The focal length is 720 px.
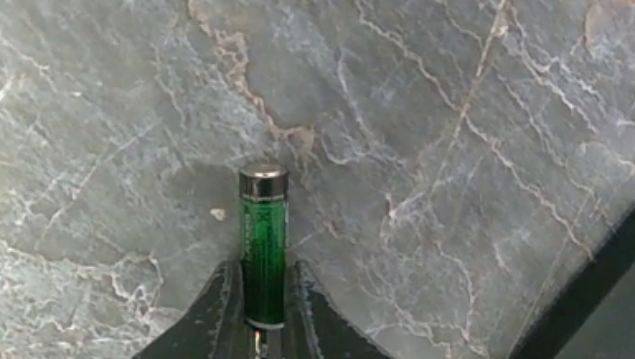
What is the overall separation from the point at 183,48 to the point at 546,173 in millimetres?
86

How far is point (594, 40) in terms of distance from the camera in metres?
0.155

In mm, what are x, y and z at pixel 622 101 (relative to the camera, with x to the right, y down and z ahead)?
(67, -17, 163)

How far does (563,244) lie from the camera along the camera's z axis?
6.78 inches

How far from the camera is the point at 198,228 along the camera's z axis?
14.6cm

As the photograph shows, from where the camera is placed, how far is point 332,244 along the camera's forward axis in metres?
0.156

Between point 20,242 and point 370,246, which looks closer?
point 20,242

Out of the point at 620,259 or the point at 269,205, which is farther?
the point at 620,259

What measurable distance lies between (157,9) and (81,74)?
1.9cm

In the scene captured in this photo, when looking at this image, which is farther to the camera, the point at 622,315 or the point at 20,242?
the point at 622,315

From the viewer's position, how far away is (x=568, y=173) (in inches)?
6.52

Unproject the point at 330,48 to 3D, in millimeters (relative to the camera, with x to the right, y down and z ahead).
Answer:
(2, -26, 141)

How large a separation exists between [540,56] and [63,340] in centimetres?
11.7

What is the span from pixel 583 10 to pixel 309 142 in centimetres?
6.3

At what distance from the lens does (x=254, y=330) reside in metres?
0.148

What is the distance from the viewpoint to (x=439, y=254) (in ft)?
0.539

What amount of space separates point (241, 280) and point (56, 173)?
0.042 m

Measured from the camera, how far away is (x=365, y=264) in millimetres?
160

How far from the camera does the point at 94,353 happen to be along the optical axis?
5.91 inches

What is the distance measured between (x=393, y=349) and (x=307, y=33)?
0.257 ft

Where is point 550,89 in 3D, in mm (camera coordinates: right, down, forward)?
(50, -19, 157)
